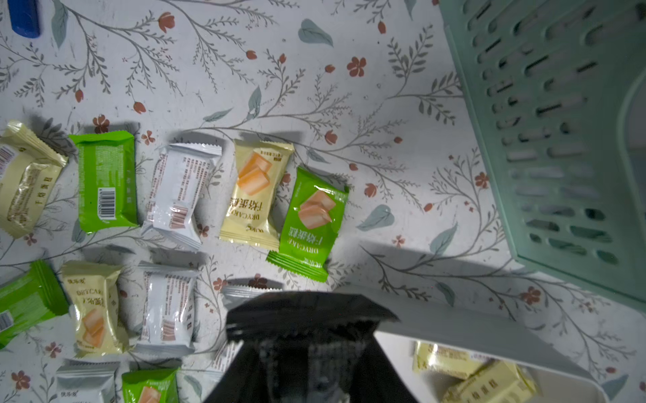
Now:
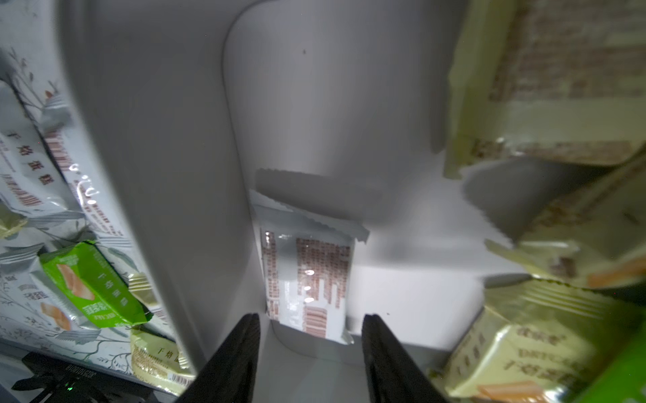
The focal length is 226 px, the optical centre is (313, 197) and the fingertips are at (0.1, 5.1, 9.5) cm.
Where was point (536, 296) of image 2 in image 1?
out of view
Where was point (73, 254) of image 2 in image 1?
[168, 380]
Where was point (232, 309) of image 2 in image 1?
out of view
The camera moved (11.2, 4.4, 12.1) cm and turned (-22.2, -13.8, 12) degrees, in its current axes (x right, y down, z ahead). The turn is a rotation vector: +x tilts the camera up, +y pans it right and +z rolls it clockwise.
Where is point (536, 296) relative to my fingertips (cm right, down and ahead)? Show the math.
Match in image 1: out of view, so can't triangulate
Depth by eye: about 8.9 cm
Right of the camera: about 8.9 cm
Down from the camera: about 3.7 cm
Offset = (right, down, depth) - fingertips = (8.9, 3.7, 8.9) - (0.1, 5.1, 9.5) = (8.8, -1.4, -0.6) cm
Would the fingertips close on that exact spot? no
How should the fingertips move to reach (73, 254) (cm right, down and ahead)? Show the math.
Match in image 1: (168, 380)
Lens distortion: small
Corrected for the turn = (168, 380) rotated by (22.2, 13.8, -12) degrees = (276, 270)
Shift in x = 276 - 73 = 203 px
Pixels from centre = 276 - 313 = -37 px
Depth = (focal length * move right - pixels from centre * move ahead) / shift = (226 * 11.2 - (-37) * 12.1) / 203 = (2531.2 - (-447.7)) / 203 = 2978.9 / 203 = 14.7 cm
Right of the camera: about -15.6 cm
Down from the camera: about 3.5 cm
Offset = (right, down, depth) - fingertips = (-15.6, 3.5, 14.7) - (0.1, 5.1, 9.5) = (-15.7, -1.6, 5.2) cm
Would the fingertips close on that exact spot? no
